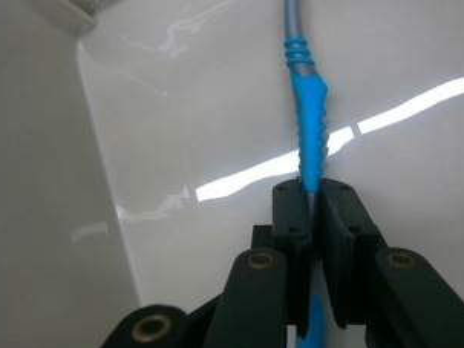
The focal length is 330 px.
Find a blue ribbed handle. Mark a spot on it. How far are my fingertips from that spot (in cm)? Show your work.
Where the fingertips would meet: at (311, 206), depth ~ 11.4 cm
Blue ribbed handle: at (308, 86), depth ~ 8.9 cm
Forward = object depth - fingertip depth = 8.9 - 11.4 = -2.5 cm
Right of the fingertips ~ -0.3 cm
Down from the fingertips ~ -3.4 cm
Straight-line distance = sqrt(forward**2 + right**2 + down**2) = sqrt((-2.5)**2 + (-0.3)**2 + (-3.4)**2) = 4.2 cm
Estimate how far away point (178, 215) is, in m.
0.13
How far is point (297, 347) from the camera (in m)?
0.09
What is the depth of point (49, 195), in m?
0.11
